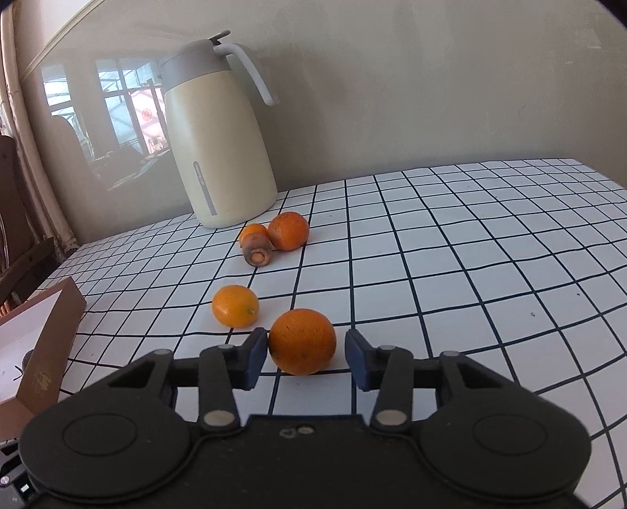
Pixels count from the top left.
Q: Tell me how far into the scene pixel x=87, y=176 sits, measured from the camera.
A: Depth: 0.531 m.
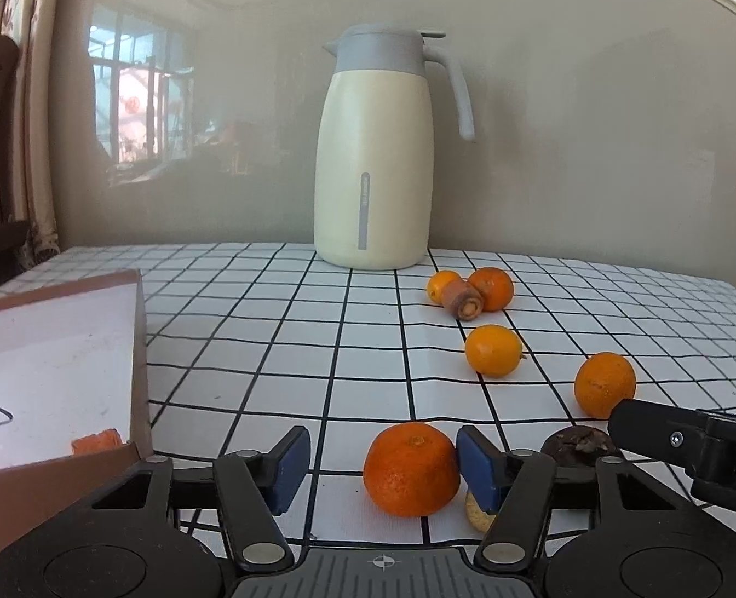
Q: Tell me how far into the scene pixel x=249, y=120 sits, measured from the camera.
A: Depth: 0.518 m.
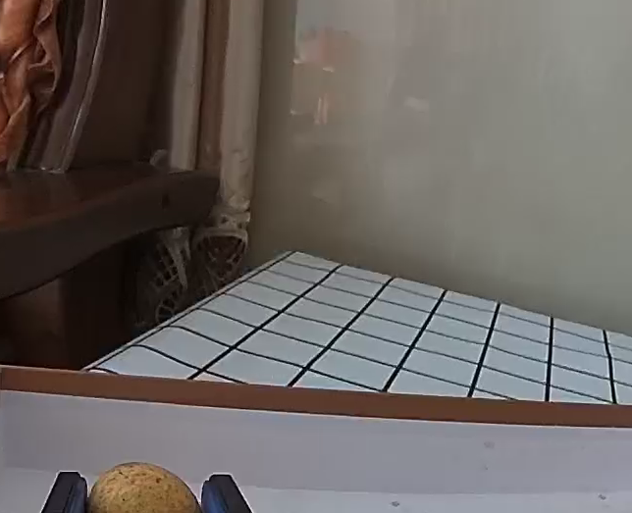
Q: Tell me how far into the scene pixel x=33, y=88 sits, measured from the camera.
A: Depth: 0.522 m.
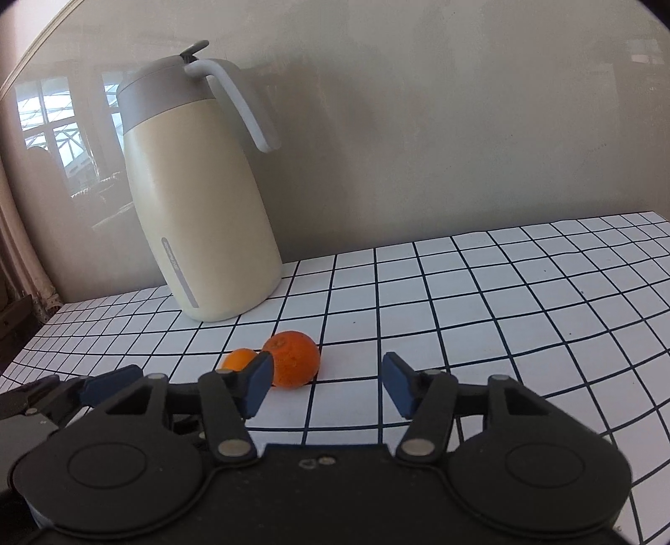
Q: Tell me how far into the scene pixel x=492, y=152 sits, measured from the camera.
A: Depth: 0.317 m.
